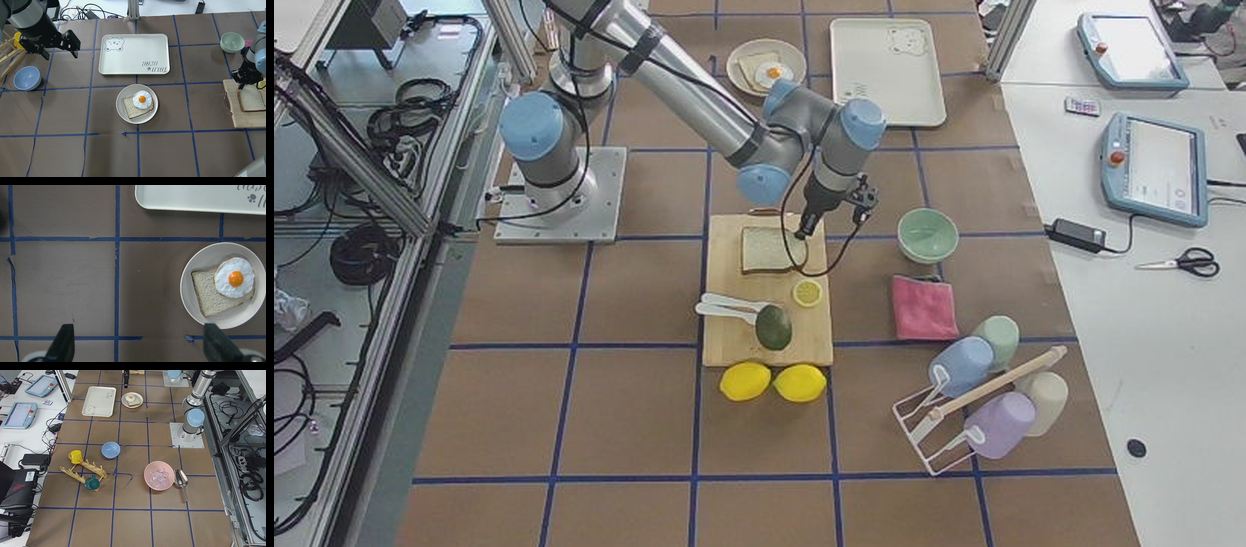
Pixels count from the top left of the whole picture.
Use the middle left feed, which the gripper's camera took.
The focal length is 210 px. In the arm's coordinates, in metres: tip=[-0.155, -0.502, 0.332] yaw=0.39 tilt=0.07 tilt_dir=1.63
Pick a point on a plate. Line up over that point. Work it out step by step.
Plate: pixel (188, 293)
Where the gripper would land: (123, 271)
Error right in the image ≈ 0.148 m
Error up in the image ≈ -0.055 m
Image right, in the arm's axes = (cos(yaw), sin(yaw)) = (cos(0.39), sin(0.39)) = (0.925, 0.380)
Image up, in the arm's axes = (-sin(yaw), cos(yaw)) = (-0.380, 0.925)
Move = error right · image right + error up · image up = 0.148 · (0.925, 0.380) + (-0.055) · (-0.380, 0.925) = (0.158, 0.005) m
Target = tip + move = (-0.155, -0.502) + (0.158, 0.005) = (0.003, -0.497) m
Distance to move = √(0.158² + 0.005²) = 0.158 m
Already lined up (within 0.02 m)? 0.158 ≥ 0.02, so no
